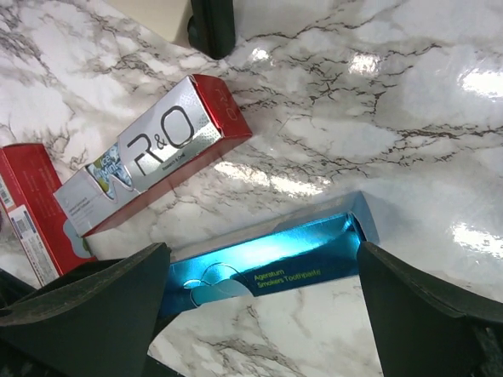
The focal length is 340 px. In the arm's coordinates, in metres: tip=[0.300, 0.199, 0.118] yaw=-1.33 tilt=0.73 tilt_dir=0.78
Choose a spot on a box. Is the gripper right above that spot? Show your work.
Box: pixel (196, 123)
Spot straight below the gripper: (310, 210)
Error right in the picture: about -0.074 m
Error up in the picture: about 0.053 m
Picture right, in the arm's axes = (cos(yaw), sin(yaw)) = (cos(-1.33), sin(-1.33)) = (0.238, -0.971)
Picture up, in the arm's axes = (-sin(yaw), cos(yaw)) = (0.971, 0.238)
Move = error right * picture right + error up * picture up = -0.074 * (0.238, -0.971) + 0.053 * (0.971, 0.238) = (0.034, 0.084) m
New position = tip + move = (0.300, 0.199) + (0.034, 0.084) = (0.334, 0.283) m
Length of the move = sqrt(0.034^2 + 0.084^2) = 0.091 m
Lined up (within 0.02 m)? 0.091 >= 0.02, so no
